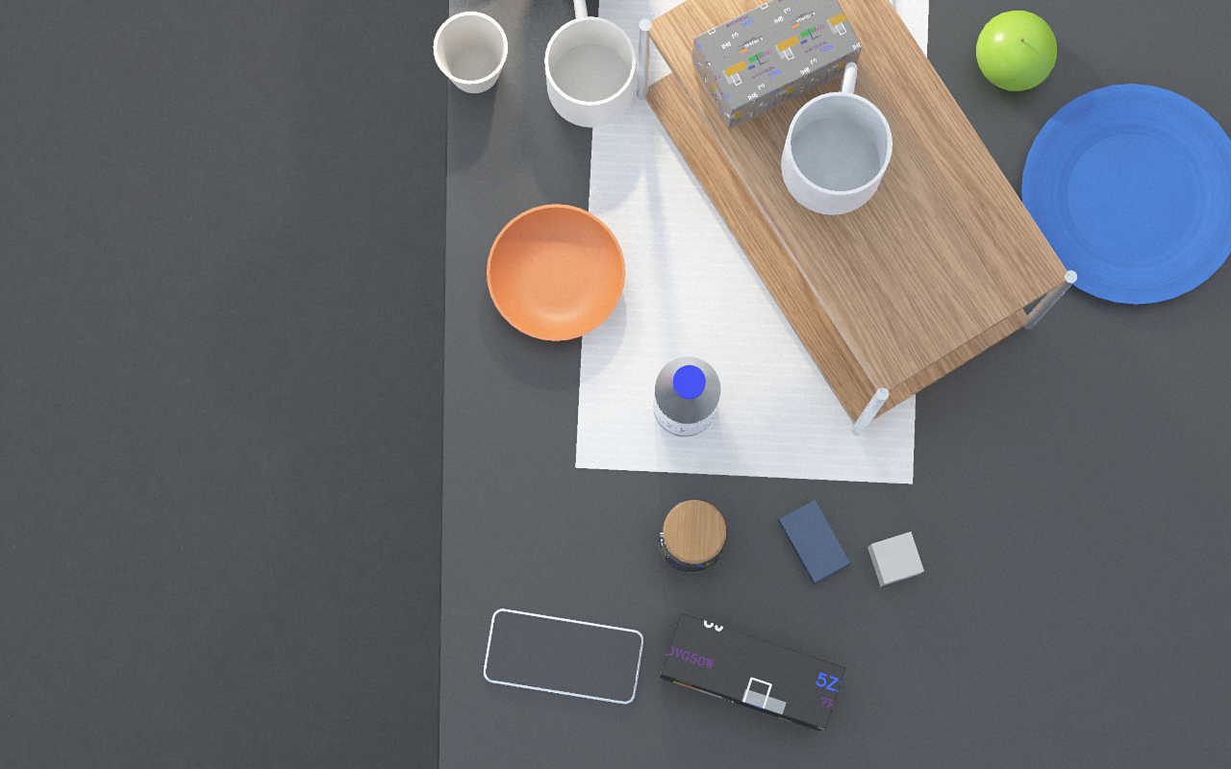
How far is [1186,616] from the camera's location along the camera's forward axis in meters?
2.66

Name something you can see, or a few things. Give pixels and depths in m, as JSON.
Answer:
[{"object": "mug", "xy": [590, 70], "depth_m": 2.727}]

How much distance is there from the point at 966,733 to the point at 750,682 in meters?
0.23

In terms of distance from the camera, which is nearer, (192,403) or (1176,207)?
(1176,207)

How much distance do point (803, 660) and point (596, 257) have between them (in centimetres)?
44.7

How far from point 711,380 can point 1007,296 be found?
0.953ft

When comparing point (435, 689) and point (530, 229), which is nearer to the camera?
point (530, 229)

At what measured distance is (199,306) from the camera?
3.37m

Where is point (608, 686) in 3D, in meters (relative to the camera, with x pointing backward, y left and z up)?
(-2.637, 0.007, -0.288)

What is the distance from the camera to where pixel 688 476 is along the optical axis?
2.67 metres

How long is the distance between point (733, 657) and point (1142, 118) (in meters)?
0.68

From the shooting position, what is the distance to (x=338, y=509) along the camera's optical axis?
333.3cm

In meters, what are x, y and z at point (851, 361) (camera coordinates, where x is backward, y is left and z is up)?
(-2.672, -0.228, 0.022)

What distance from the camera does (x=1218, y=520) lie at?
2.67 m

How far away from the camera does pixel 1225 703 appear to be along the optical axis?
2644mm

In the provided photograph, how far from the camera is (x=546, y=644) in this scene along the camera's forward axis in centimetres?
264.3

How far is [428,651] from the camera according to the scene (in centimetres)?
330.9
